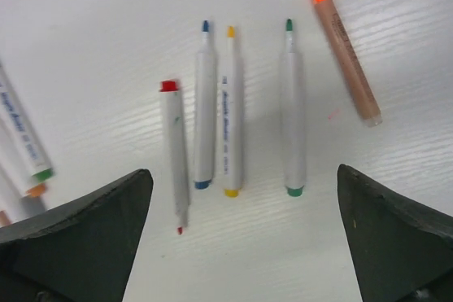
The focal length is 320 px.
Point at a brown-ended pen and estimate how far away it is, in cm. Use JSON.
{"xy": [356, 81], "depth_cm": 19.2}
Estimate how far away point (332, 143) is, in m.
0.208
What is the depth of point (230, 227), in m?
0.233
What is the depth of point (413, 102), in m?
0.195
